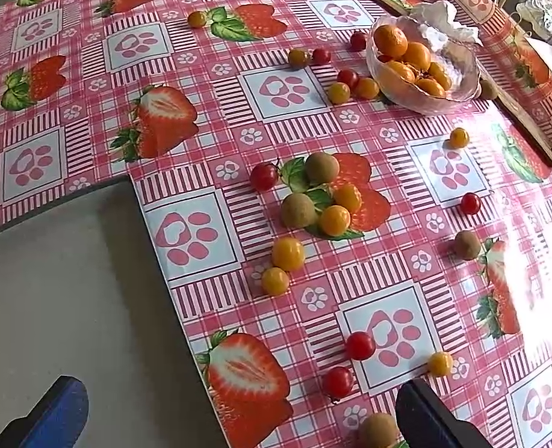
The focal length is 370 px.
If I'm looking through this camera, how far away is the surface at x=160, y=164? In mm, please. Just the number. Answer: 301
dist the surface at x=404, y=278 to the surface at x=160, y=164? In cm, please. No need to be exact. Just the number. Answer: 22
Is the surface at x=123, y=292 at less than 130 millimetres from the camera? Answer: no
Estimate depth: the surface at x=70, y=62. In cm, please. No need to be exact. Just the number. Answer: 35
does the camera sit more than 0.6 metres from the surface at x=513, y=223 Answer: no
